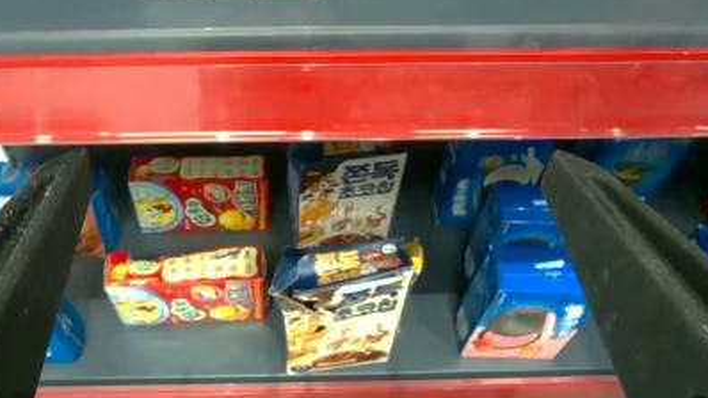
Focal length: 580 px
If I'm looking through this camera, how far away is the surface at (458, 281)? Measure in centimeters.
65
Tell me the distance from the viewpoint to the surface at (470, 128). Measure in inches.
11
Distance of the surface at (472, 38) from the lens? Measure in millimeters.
262
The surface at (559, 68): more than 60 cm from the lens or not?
No.
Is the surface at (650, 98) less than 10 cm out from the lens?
No.
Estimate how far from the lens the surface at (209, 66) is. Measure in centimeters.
24
